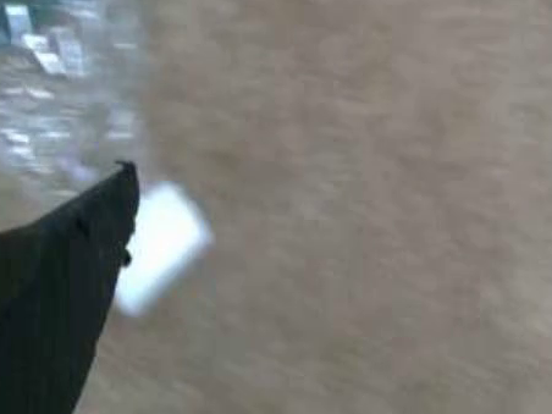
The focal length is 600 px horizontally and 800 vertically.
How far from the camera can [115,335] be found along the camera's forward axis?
25.5 cm

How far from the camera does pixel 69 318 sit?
101 mm

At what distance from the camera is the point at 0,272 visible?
0.303 feet

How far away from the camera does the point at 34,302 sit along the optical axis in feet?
0.301
